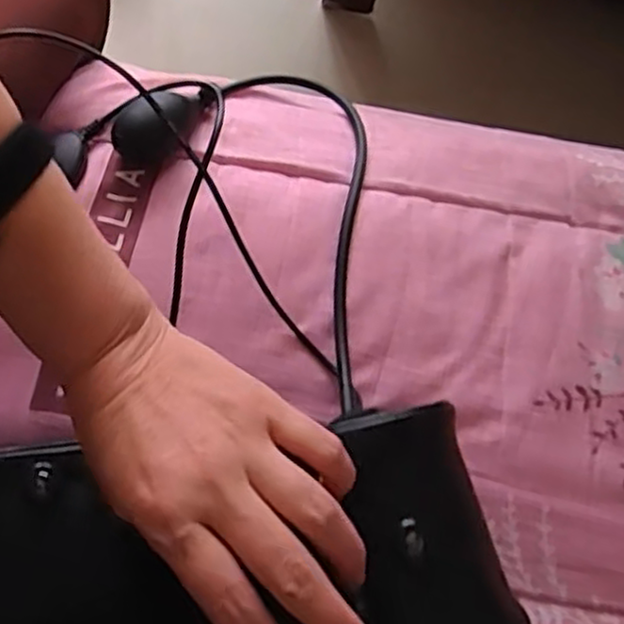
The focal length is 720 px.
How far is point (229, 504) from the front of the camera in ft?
0.96

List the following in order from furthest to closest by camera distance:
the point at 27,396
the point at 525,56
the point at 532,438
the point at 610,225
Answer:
1. the point at 525,56
2. the point at 610,225
3. the point at 532,438
4. the point at 27,396

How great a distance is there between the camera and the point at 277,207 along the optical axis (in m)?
0.49

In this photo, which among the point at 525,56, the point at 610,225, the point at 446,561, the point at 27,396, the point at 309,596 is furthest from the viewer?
the point at 525,56

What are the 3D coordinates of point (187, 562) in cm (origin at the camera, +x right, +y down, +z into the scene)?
(-4.8, 9.3, 28.5)

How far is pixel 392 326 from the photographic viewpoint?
485 mm

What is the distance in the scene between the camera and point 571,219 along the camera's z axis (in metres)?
0.55

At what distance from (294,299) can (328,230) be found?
0.184ft

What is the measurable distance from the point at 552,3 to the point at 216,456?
3.227 feet

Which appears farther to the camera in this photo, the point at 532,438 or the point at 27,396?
the point at 532,438

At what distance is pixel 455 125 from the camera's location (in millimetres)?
600

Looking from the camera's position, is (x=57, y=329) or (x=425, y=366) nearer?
(x=57, y=329)

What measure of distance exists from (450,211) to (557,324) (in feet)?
0.32

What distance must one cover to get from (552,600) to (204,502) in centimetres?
27.9

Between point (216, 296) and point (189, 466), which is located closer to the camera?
point (189, 466)

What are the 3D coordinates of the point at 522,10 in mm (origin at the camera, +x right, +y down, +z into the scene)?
(301, -439, 1071)

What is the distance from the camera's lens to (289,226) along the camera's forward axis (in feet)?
1.61

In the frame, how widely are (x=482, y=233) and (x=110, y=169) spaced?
26.1 cm

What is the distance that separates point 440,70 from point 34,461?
1.00 m

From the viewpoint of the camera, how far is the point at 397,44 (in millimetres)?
1152

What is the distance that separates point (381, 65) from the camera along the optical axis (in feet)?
3.89

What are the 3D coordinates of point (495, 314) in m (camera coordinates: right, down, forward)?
(0.116, -0.001, 0.506)

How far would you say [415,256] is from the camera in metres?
0.50
